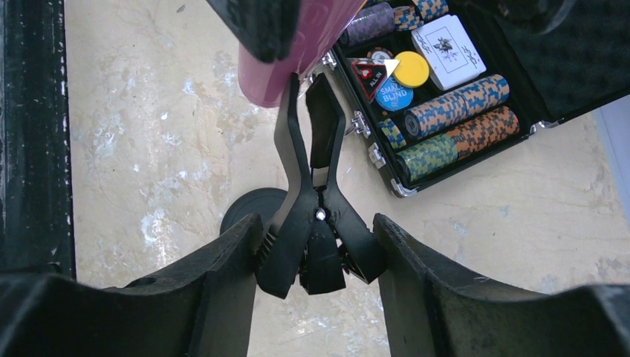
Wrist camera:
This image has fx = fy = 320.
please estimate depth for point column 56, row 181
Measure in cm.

Around 36.1 centimetres.

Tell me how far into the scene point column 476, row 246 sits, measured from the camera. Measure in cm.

Around 41.0 centimetres.

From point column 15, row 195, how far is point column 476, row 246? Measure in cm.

Around 54.2 centimetres.

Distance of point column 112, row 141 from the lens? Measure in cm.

Around 38.0 centimetres.

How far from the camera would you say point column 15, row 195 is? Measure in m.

Around 0.350 metres.

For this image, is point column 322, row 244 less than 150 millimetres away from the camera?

Yes.

